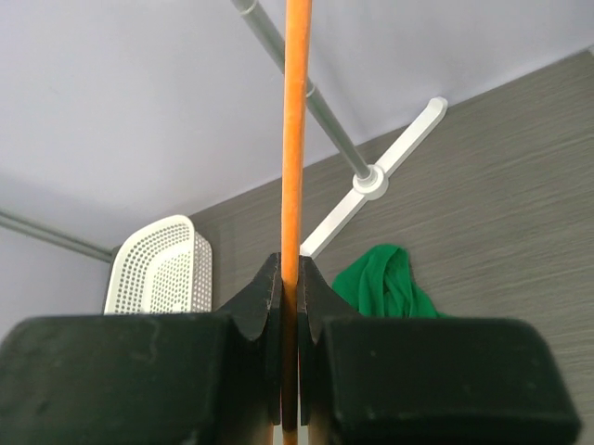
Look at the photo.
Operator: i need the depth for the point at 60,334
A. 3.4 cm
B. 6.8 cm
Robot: A
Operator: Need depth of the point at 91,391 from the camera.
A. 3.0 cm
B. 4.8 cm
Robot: A
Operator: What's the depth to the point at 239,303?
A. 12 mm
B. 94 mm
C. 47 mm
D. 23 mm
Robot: B
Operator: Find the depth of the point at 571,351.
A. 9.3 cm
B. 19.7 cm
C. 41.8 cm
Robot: C
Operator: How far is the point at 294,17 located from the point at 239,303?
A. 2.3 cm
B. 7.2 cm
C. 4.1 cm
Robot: B
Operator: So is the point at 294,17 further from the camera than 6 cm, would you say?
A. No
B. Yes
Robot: B
